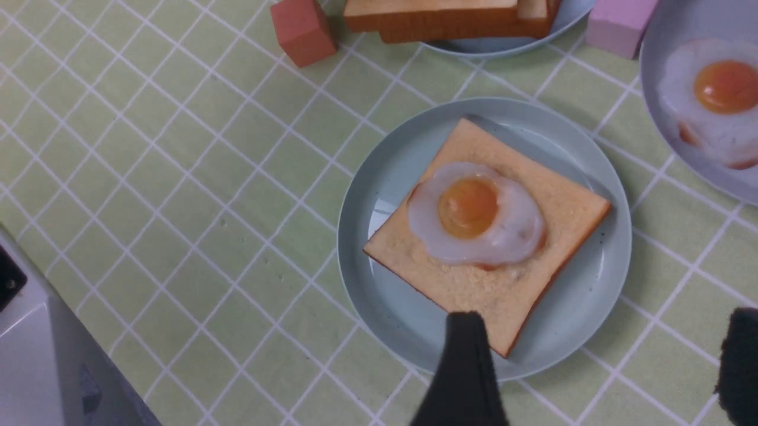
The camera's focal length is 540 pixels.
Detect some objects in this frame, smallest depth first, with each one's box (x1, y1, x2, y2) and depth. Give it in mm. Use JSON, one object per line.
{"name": "bread slice", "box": [364, 119, 611, 357], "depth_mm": 331}
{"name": "gray plate", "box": [338, 98, 631, 380], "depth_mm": 334}
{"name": "fried egg", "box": [658, 38, 758, 170], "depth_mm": 338}
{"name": "fried egg", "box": [407, 162, 545, 269], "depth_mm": 340}
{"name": "gray plate", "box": [424, 0, 595, 59], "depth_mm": 365}
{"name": "red block", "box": [270, 0, 336, 67], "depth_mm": 402}

